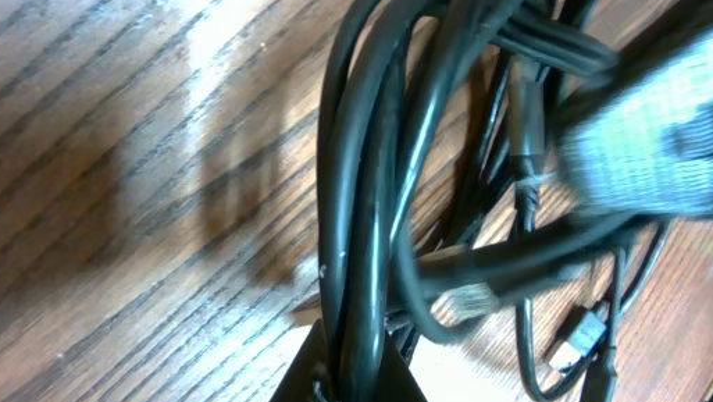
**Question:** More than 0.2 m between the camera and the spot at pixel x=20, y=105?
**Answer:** Nope.

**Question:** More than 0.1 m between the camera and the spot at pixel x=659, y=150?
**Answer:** Nope.

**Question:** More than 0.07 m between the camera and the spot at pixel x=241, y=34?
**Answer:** Yep.

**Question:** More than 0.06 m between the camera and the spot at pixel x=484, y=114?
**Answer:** Yep.

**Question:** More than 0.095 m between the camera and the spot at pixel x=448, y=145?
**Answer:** Yep.

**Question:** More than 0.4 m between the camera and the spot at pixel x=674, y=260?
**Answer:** Nope.

